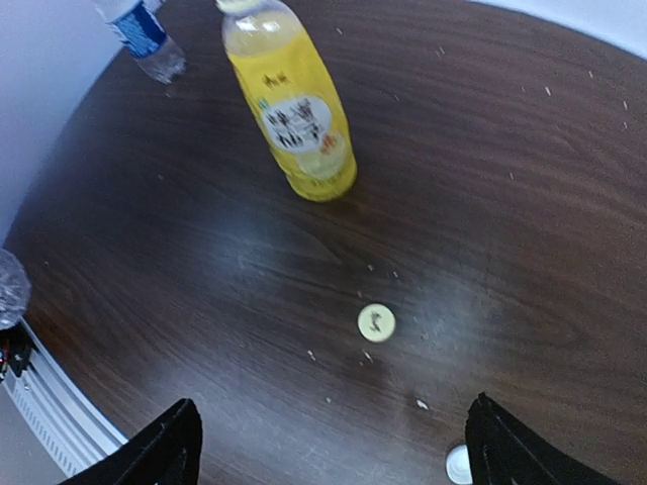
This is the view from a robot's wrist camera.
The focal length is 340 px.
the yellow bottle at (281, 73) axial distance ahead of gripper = 142 mm
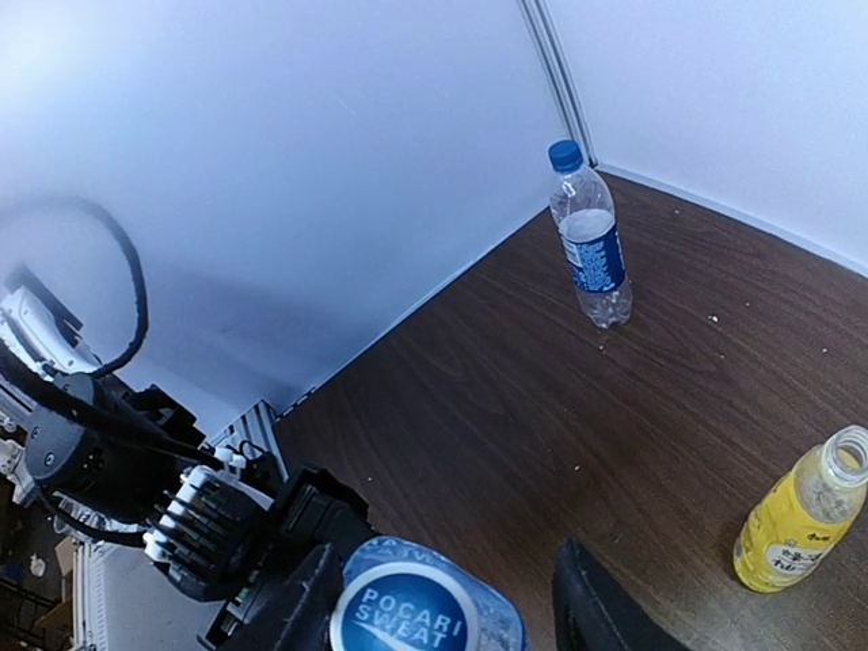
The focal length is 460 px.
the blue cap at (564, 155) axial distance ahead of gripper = 350 mm
